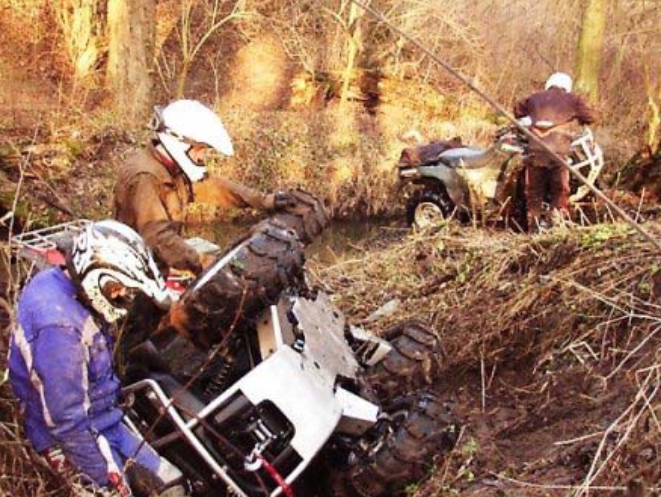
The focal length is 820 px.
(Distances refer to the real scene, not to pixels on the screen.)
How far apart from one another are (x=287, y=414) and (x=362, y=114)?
47.8 feet

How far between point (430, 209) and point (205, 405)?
6.36 metres

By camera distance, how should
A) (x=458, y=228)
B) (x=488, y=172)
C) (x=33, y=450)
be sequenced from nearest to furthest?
(x=33, y=450), (x=458, y=228), (x=488, y=172)

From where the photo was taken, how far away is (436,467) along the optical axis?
3.99 meters

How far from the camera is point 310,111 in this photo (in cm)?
1759

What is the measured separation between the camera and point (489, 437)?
4460 mm

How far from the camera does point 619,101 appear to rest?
1808 centimetres

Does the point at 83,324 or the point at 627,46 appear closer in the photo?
the point at 83,324

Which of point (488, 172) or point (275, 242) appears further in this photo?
point (488, 172)

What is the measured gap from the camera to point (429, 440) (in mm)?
3796

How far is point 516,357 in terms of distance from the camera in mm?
5192

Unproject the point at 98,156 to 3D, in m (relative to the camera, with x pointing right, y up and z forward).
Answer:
(-3.81, 1.52, 13.46)

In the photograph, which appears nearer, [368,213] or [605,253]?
[605,253]

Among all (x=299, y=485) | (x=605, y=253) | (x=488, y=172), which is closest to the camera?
(x=299, y=485)

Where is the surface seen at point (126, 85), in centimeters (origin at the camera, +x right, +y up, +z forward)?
(-372, 297, 1487)

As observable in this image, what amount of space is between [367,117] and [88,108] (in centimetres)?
577

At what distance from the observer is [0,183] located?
33.2 ft

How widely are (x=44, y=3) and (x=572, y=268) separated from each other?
1466 cm

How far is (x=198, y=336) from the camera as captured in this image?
3585mm

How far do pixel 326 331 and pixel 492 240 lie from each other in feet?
8.78

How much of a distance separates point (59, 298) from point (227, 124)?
1287cm

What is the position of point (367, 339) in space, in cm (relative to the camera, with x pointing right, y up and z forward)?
(21, -51, 464)

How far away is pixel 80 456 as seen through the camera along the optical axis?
3.32 meters
